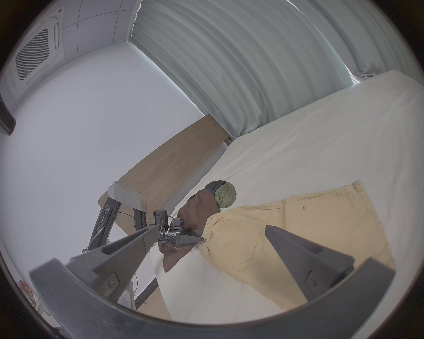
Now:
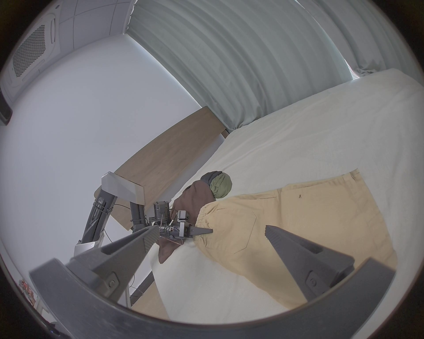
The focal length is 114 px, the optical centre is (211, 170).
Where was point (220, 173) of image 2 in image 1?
[225, 182]
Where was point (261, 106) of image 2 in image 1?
[263, 114]
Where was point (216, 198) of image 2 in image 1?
[221, 208]
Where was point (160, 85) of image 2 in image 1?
[163, 93]
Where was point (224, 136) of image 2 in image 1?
[227, 144]
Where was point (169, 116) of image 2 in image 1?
[173, 124]
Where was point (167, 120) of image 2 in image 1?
[170, 128]
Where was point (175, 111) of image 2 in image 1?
[178, 120]
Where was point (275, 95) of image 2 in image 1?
[277, 103]
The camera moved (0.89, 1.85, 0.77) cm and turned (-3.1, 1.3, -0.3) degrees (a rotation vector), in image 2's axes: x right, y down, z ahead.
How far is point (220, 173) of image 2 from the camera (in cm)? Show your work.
Same point in image 1: (225, 182)
Lens distortion: small
Corrected for the turn = (225, 182) rotated by (3.1, -1.3, 0.3) degrees = (222, 176)
Shift in y = 176 − 173 = 3 px, too small to triangulate
Estimated depth ≈ 61.8 cm
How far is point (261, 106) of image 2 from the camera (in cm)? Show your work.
Same point in image 1: (263, 114)
Lens distortion: too large to triangulate
Estimated depth ≈ 100.9 cm
